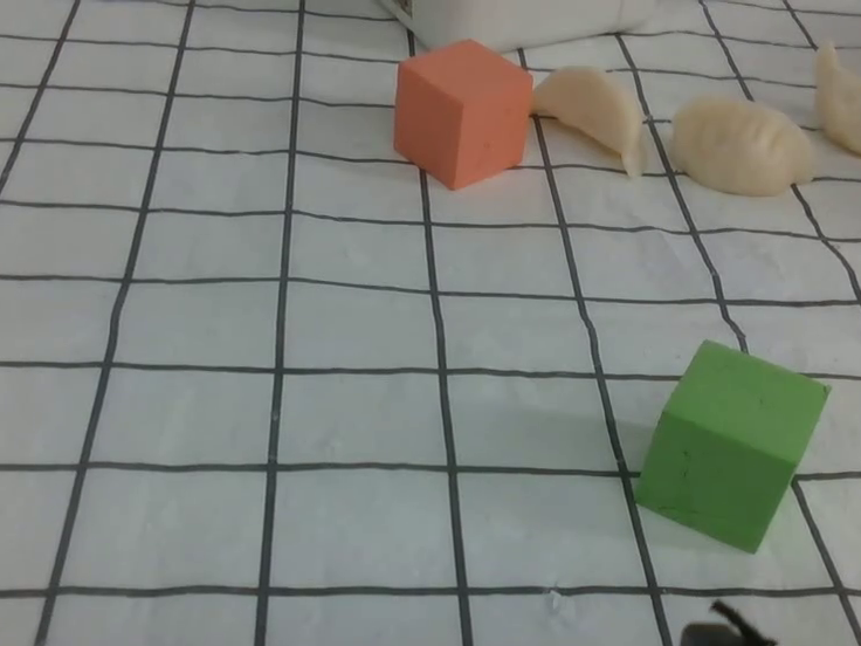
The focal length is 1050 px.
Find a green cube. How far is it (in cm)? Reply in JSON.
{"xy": [742, 411], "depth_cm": 26.3}
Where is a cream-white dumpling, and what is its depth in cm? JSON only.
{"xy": [742, 150], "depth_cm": 40.1}
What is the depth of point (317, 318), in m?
0.333
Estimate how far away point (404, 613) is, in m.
0.256
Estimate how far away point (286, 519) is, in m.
0.274
